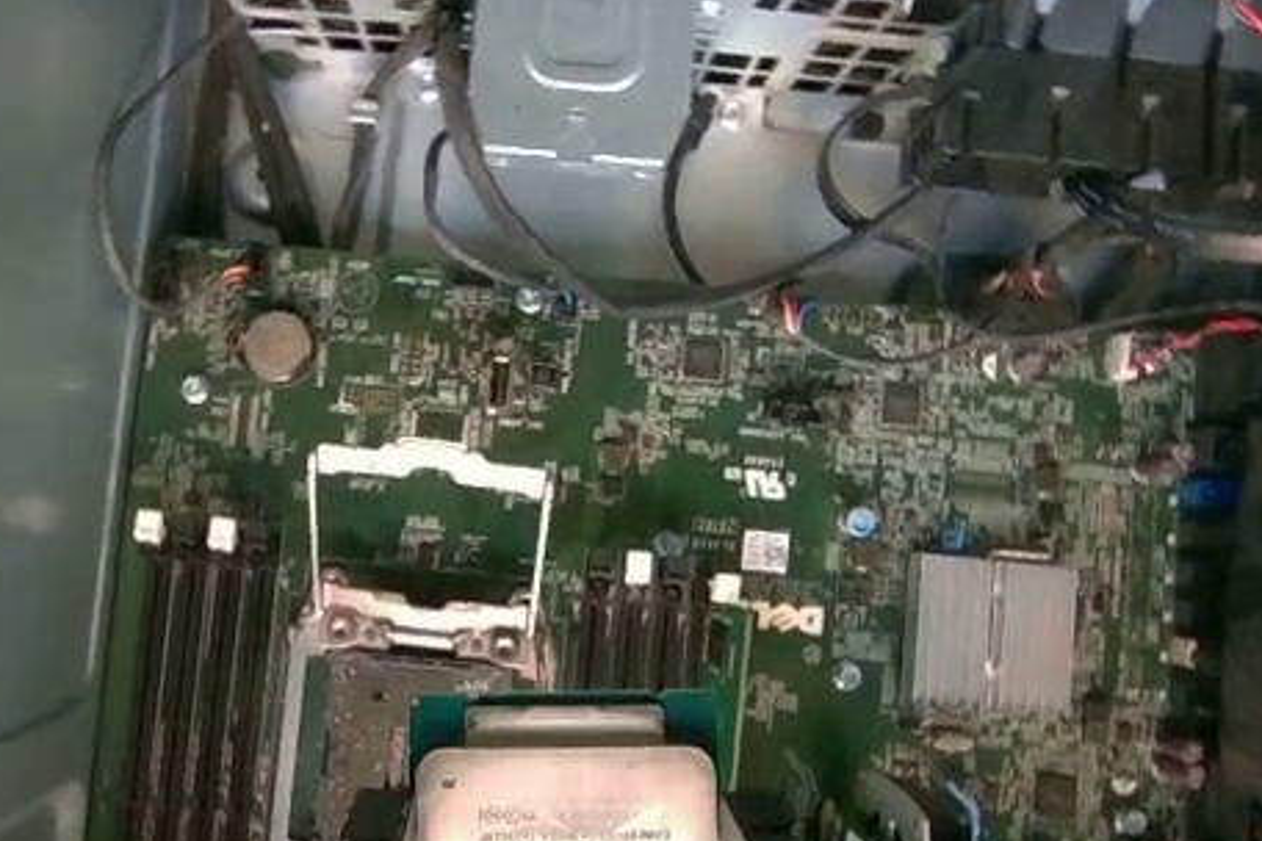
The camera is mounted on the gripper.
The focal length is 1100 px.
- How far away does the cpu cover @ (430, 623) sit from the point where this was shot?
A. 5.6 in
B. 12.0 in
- B
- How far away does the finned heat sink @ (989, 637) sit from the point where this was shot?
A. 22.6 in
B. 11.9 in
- B
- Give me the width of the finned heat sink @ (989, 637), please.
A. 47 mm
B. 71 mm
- A
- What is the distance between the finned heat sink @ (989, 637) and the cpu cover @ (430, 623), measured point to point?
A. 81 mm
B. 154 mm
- B
